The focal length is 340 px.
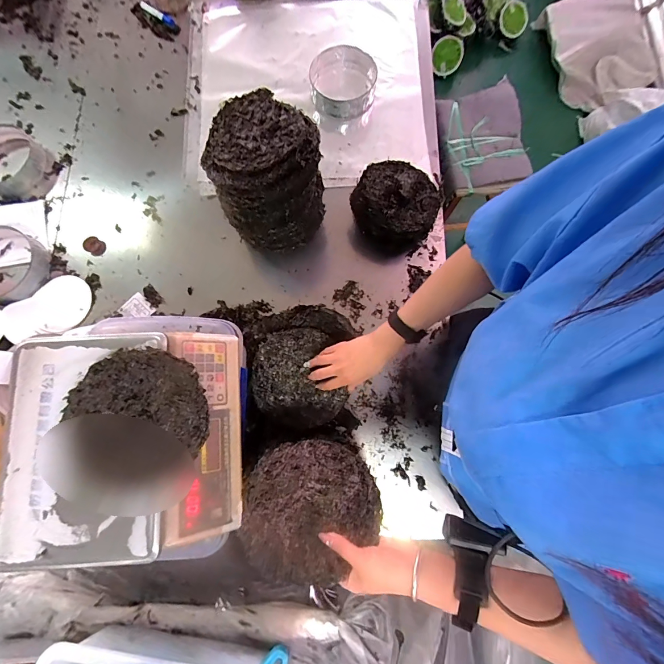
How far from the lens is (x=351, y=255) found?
2.921 ft

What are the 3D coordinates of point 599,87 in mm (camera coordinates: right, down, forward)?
(1183, -1080, 1508)

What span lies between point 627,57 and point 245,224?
6.280ft

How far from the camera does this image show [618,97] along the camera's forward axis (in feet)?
4.61

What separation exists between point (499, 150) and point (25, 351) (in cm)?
130.0

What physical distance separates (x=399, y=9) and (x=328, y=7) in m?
0.20

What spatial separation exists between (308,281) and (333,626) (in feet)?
2.21

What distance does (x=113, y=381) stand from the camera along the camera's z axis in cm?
48.6

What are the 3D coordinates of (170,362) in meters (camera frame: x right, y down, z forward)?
(-0.233, 0.045, 0.493)

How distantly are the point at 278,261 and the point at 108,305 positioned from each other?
422 mm

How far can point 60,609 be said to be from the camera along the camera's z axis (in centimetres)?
53.0

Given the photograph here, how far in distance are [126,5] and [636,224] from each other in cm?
146.5

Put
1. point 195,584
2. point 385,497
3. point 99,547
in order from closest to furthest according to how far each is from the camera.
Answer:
point 99,547
point 195,584
point 385,497

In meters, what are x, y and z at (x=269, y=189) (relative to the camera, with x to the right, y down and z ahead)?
(-0.109, -0.246, 0.590)

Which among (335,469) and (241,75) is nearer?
(335,469)

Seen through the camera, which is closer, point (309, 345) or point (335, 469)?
point (335, 469)

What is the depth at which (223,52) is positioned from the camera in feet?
3.28

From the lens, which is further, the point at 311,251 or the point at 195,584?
the point at 311,251

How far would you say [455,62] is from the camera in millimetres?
1485

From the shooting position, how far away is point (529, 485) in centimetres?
26.5

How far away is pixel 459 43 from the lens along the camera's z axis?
141.8cm

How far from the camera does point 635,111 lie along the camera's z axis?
1.45m

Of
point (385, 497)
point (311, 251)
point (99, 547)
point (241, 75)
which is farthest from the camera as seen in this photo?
point (241, 75)
